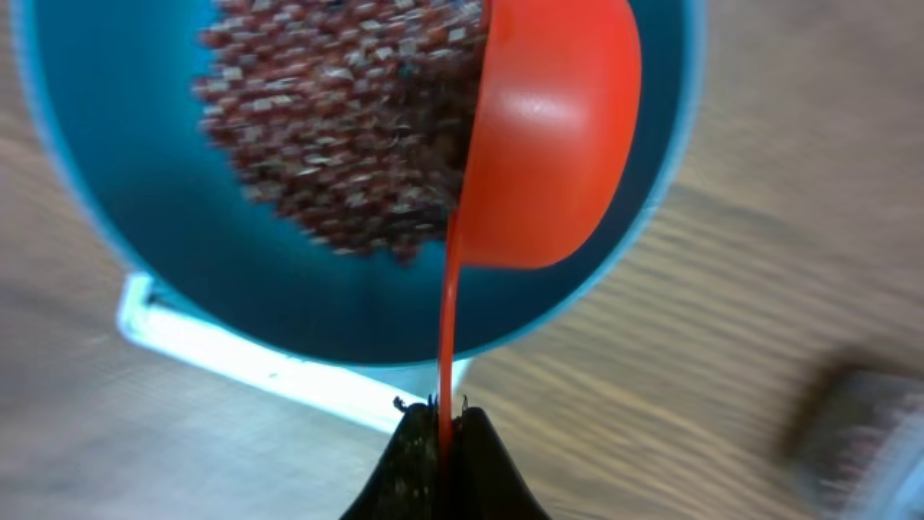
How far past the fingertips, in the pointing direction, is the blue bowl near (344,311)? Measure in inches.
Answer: Roughly 2.4 in.
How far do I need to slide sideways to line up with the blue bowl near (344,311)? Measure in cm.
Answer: Should be 3.8 cm to the left.
